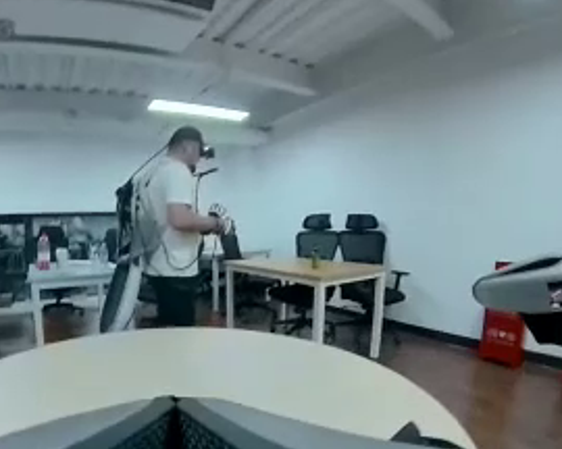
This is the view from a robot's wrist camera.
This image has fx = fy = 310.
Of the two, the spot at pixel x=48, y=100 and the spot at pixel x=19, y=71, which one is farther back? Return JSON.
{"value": "spot at pixel x=48, y=100"}
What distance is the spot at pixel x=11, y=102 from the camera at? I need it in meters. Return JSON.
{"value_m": 2.70}
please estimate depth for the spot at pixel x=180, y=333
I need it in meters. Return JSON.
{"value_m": 0.86}
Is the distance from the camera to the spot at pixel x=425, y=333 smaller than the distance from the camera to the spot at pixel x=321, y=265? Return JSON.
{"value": false}
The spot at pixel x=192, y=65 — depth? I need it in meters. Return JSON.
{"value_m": 2.84}
